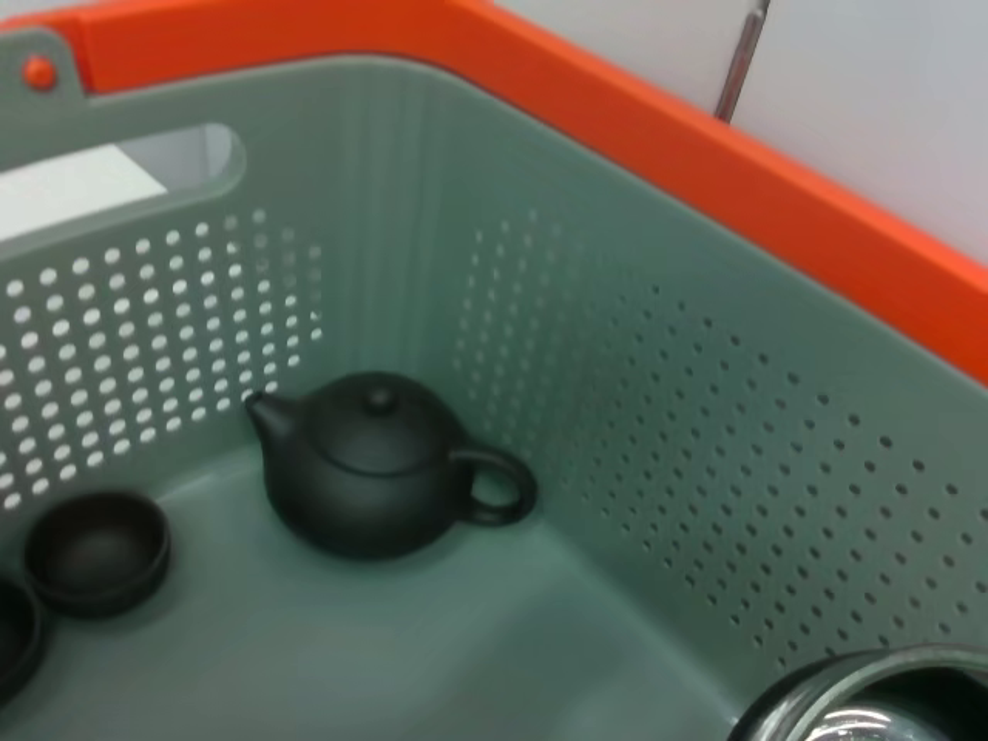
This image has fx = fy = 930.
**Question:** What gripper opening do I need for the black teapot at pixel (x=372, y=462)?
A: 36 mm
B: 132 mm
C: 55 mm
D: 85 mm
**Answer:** D: 85 mm

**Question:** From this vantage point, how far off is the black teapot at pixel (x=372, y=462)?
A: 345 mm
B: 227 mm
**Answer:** A: 345 mm

